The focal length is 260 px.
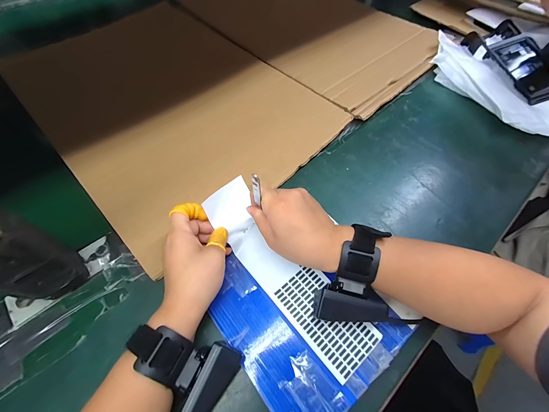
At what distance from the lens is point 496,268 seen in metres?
0.255

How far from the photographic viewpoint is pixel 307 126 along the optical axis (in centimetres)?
42.4

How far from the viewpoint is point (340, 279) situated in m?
0.263

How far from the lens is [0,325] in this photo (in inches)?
10.92

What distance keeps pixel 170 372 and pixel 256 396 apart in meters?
0.092

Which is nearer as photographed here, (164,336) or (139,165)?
(164,336)

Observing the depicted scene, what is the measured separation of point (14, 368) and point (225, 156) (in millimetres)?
339

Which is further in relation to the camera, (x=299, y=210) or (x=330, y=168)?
(x=330, y=168)

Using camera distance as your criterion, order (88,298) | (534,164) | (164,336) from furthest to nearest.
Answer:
(534,164)
(88,298)
(164,336)

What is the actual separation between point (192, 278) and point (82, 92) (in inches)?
27.33

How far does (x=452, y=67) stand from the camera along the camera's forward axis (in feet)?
1.655

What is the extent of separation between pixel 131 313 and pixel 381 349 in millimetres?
270

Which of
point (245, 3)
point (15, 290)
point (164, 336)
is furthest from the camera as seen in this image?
point (245, 3)

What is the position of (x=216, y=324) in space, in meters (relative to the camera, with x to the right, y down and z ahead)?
(-0.062, 0.127, 0.275)

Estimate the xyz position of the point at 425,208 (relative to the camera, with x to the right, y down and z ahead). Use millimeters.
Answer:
(214, 4, 365)

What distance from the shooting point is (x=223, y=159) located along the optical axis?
40.6 cm

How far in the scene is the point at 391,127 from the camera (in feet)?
1.467

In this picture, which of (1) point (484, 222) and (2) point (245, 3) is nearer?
(1) point (484, 222)

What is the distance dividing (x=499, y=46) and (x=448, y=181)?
387mm

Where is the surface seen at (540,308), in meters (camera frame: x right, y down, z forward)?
(0.245, 0.094, 0.237)

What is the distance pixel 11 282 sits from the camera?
8.99 inches

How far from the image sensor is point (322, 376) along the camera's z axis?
0.252m

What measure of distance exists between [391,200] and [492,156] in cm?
22.6
